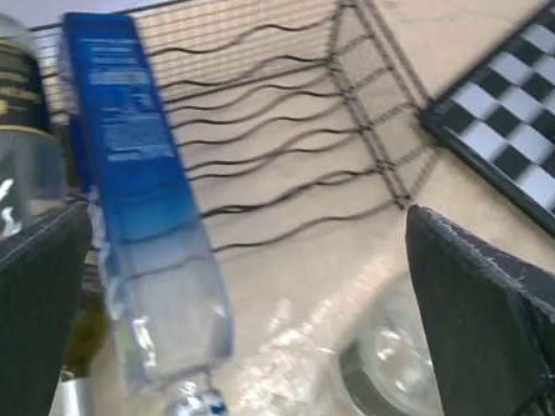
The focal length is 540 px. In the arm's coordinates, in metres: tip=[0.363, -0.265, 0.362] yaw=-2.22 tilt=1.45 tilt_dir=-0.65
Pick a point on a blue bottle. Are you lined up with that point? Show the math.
Blue bottle: pixel (159, 269)
Spot straight below the gripper: (241, 404)
Error right in the image ≈ -0.051 m
Error up in the image ≈ 0.051 m
Image right, in the arm's axes = (cos(yaw), sin(yaw)) = (cos(-2.22), sin(-2.22)) = (-0.605, -0.797)
Image up, in the arm's axes = (-sin(yaw), cos(yaw)) = (0.797, -0.605)
Move = error right × image right + error up × image up = -0.051 × (-0.605, -0.797) + 0.051 × (0.797, -0.605) = (0.072, 0.010) m
Target = tip + move = (0.363, -0.265) + (0.072, 0.010) = (0.435, -0.255) m
Length of the move = √(0.072² + 0.010²) = 0.073 m
Lined up (within 0.02 m)? 0.073 ≥ 0.02, so no
